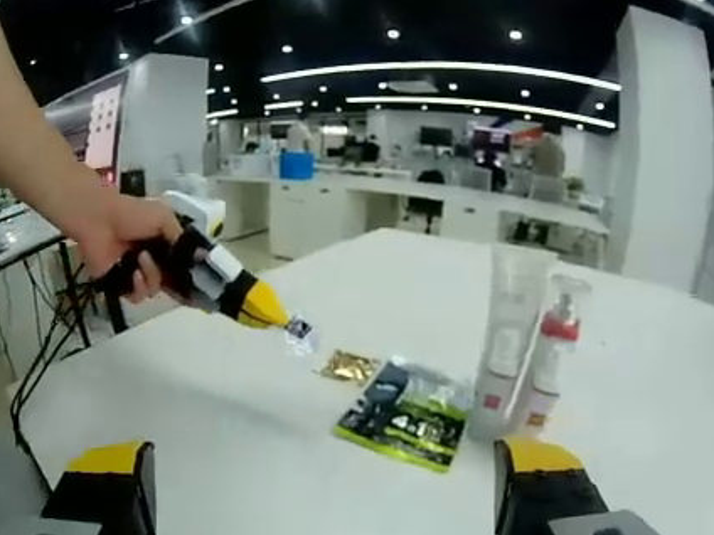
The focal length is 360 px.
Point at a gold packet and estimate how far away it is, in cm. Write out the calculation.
Location: (347, 367)
Edge pixels: (327, 361), (372, 374)
Size in the image = sqrt((372 - 327)^2 + (374 - 361)^2) = 47 px
Physical size ≈ 6.1 cm
Depth = focal length * physical size / size in the image = 360 * 6.1 / 47 = 46.7 cm
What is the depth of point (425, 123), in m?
5.145
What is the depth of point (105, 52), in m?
3.280
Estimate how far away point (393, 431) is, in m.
0.331
